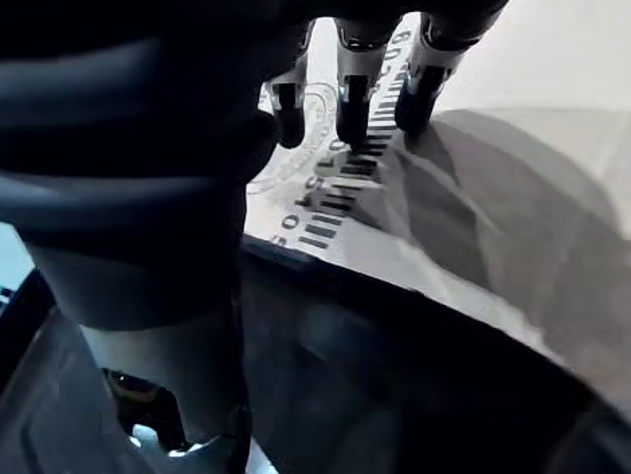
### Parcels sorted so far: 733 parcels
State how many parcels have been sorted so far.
733 parcels

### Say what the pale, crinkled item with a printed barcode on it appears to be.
It appears to be a plastic bag or package.

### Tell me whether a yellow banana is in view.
No, there isn't one.

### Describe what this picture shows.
Dark robotic fingers reach over a pale, crinkled package printed with a barcode, with a large dark curved object below it.

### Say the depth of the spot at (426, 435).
12.8 centimeters

